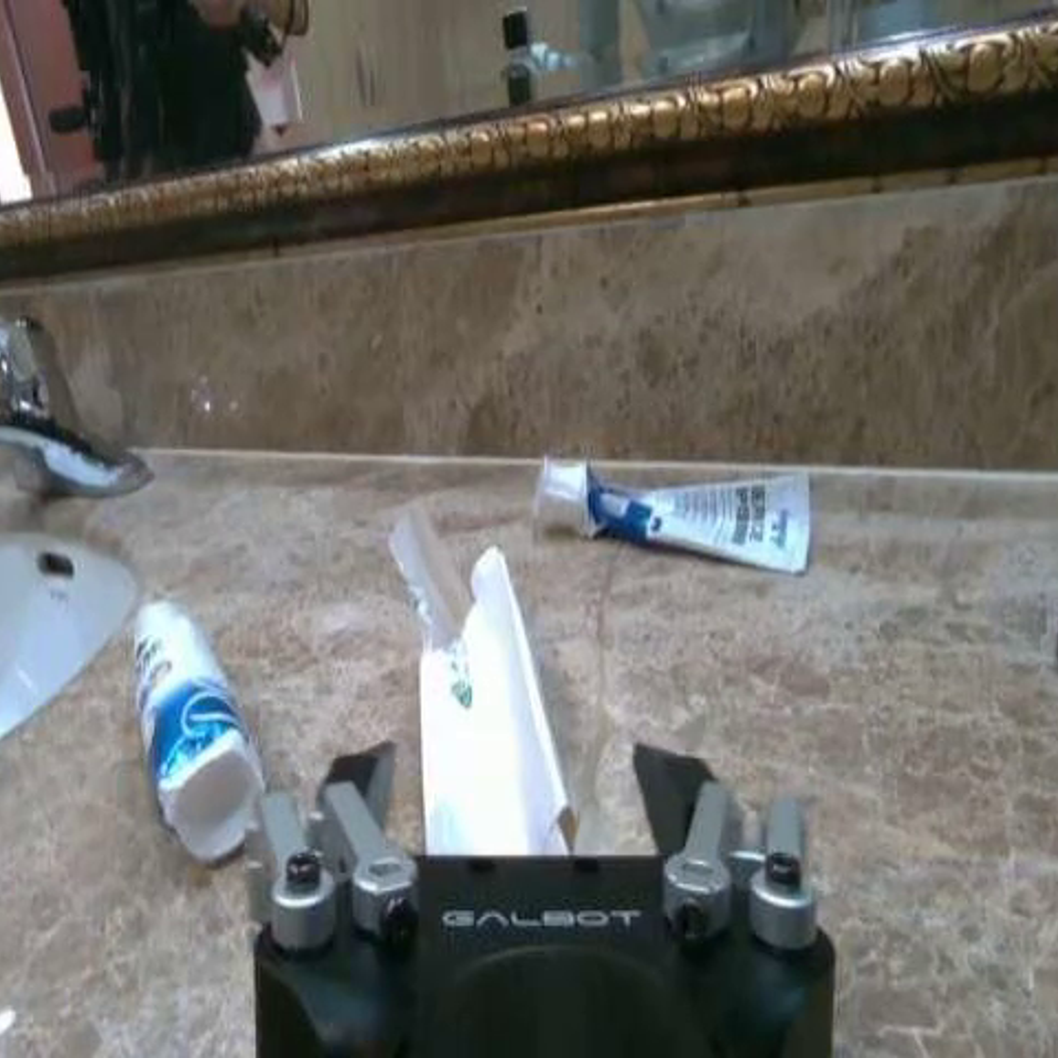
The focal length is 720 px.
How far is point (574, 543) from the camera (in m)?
0.42
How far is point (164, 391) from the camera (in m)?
0.62
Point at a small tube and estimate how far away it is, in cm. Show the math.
Position in the image: (754, 523)
Edge pixels: (534, 507), (807, 524)
Apparent span = sqrt((807 - 534)**2 + (524 - 507)**2) = 274 px
Real span ~ 14.7 cm
Distance = focal length * real span / apparent span = 720 * 14.7 / 274 = 38.6 cm
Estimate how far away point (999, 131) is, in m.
0.35
